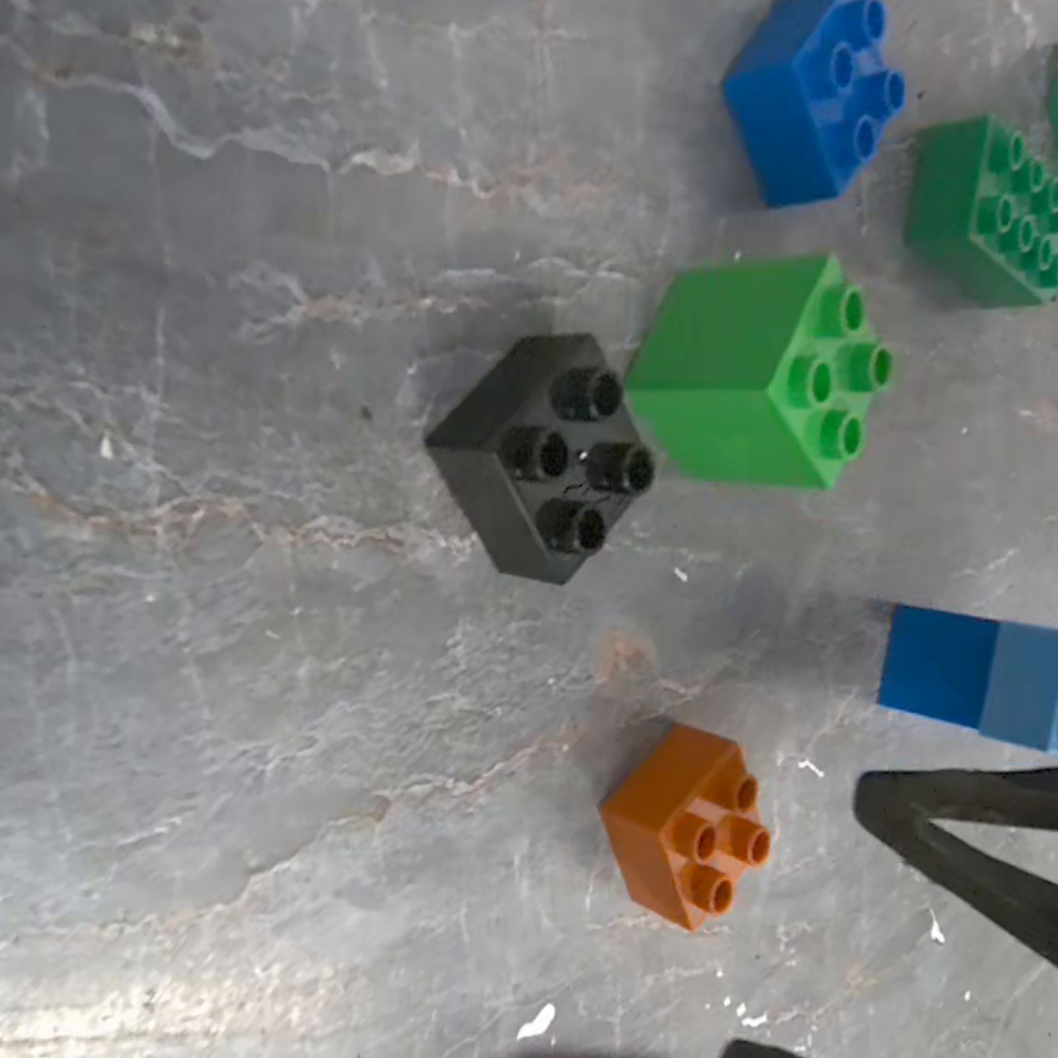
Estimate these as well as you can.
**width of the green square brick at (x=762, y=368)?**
It measures about 5.2 cm.

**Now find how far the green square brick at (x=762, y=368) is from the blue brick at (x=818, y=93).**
About 6.8 cm, straight-line.

